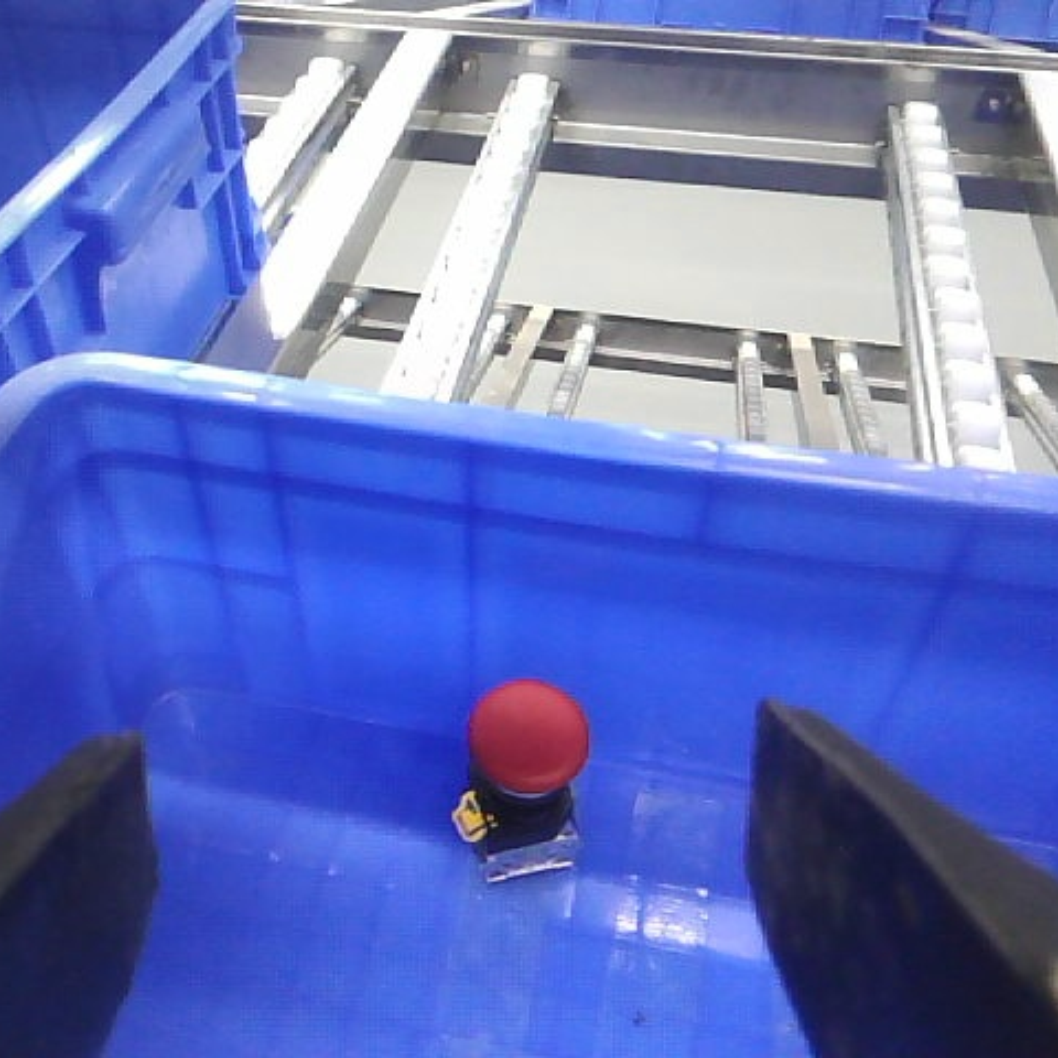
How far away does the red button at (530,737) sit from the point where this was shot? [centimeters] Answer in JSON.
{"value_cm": 33.1}
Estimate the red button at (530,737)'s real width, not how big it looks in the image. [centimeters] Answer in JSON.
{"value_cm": 3.6}
